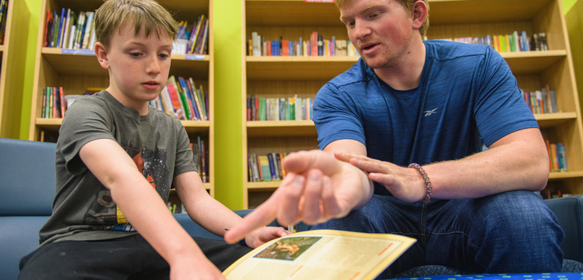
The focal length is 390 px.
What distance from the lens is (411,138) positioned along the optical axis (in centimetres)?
119

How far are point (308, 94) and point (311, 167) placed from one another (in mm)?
2469

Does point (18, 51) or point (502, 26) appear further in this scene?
point (502, 26)

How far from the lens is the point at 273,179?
2.73 meters

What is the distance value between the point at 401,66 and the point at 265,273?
84cm

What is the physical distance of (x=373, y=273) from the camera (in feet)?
1.78

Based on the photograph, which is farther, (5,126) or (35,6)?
(35,6)

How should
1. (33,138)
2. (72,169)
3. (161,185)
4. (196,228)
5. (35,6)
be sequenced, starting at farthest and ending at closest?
(35,6), (33,138), (196,228), (161,185), (72,169)

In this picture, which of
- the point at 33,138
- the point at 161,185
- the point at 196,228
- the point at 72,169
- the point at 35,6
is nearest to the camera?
the point at 72,169

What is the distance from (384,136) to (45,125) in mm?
2154

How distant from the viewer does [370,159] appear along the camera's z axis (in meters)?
0.78

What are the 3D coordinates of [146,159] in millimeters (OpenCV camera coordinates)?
(-392, 54, 1049)

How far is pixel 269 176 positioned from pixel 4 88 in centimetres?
174

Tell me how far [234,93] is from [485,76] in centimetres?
207

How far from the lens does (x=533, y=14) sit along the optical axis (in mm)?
2977

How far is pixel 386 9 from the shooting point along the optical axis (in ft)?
3.89

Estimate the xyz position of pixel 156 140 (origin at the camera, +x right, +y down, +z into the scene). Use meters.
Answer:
(-0.38, 0.00, 1.10)

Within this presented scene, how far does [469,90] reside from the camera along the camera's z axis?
3.76ft

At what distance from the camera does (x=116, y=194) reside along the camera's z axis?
0.73 metres

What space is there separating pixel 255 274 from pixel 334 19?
8.29 ft

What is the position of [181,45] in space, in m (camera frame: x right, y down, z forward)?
(-0.74, -0.63, 2.61)

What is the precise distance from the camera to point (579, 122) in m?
2.64

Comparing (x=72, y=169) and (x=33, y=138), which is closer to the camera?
(x=72, y=169)
